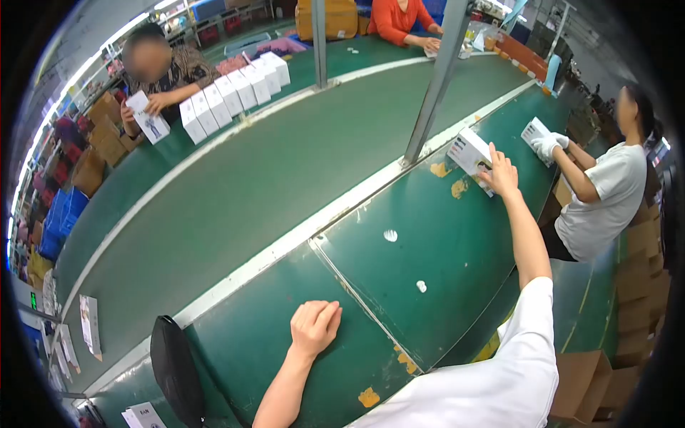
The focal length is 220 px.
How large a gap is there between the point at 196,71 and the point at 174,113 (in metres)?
0.213

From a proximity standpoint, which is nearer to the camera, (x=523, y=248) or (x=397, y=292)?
(x=523, y=248)

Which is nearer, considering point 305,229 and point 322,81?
point 305,229

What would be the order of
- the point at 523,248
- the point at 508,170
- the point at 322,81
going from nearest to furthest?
the point at 523,248, the point at 508,170, the point at 322,81

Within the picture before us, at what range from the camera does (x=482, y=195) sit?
21.78 inches

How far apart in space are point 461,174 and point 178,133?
3.470 feet

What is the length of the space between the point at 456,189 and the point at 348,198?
0.998 ft

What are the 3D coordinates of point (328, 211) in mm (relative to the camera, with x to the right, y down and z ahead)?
(-35, -19, 518)

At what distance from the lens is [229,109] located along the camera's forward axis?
623 mm

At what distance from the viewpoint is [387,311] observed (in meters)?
0.434

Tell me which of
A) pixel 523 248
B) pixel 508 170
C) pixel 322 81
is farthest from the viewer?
pixel 322 81

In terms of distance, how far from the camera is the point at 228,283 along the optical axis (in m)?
0.444

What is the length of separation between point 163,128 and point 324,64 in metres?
0.717

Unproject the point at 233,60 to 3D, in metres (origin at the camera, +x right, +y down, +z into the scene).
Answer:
(-1.104, -1.597, 1.573)

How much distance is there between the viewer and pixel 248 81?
59.8 cm

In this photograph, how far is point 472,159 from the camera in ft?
1.755

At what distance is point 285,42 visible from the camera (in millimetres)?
1771

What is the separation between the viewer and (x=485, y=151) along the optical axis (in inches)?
19.68

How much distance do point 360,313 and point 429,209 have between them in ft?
0.995

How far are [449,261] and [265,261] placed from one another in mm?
427

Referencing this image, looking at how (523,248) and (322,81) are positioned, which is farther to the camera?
(322,81)

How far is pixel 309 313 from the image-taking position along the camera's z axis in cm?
34.7

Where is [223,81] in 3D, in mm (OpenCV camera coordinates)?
(-456, -522, 622)
